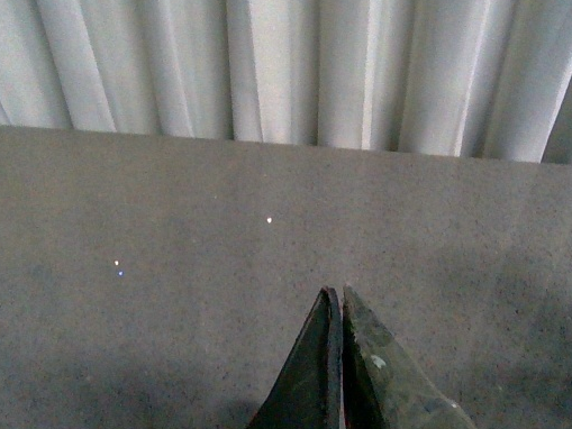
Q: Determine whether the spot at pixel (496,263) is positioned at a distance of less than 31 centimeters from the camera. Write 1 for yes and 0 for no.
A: 0
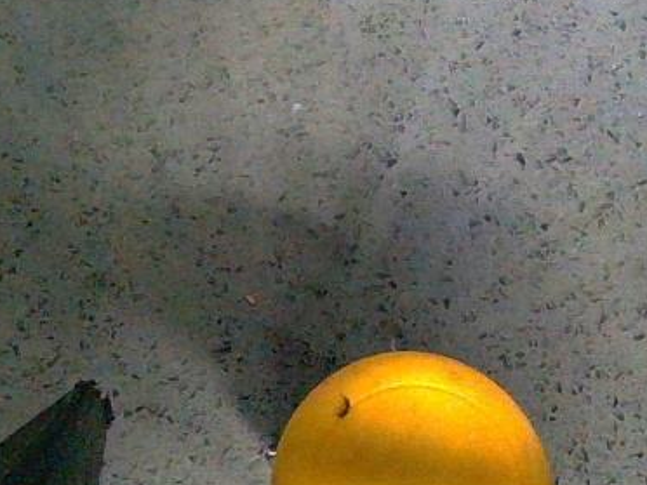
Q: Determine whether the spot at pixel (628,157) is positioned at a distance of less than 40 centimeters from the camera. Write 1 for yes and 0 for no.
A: 1
